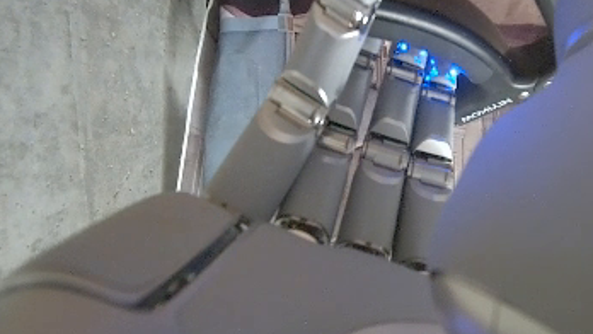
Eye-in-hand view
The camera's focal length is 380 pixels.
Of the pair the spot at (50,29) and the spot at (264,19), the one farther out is the spot at (264,19).
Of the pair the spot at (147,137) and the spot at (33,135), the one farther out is the spot at (147,137).
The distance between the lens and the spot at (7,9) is 44.5 cm.
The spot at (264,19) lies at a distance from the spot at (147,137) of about 24.9 cm.
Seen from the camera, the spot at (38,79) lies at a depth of 47.9 cm.
